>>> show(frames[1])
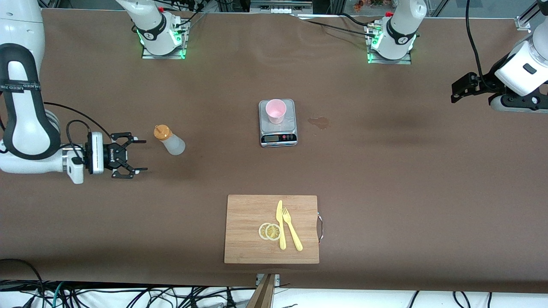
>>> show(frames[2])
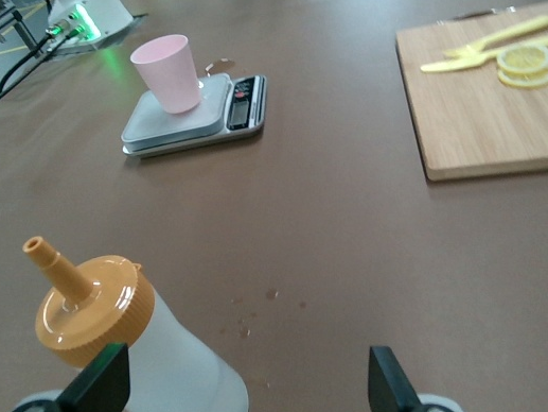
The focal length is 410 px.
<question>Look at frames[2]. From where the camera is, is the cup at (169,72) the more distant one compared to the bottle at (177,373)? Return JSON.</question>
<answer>{"estimate": true}</answer>
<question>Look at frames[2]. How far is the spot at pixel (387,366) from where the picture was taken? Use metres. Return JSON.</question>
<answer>{"estimate_m": 0.131}</answer>
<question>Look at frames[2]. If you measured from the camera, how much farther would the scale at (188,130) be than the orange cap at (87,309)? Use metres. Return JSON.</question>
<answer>{"estimate_m": 0.345}</answer>
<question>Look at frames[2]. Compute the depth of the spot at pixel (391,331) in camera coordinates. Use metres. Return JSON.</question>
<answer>{"estimate_m": 0.314}</answer>
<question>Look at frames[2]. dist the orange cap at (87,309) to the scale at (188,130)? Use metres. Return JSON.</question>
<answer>{"estimate_m": 0.376}</answer>
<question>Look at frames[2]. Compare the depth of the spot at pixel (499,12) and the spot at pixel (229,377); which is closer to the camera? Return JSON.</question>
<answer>{"estimate": "spot at pixel (229,377)"}</answer>
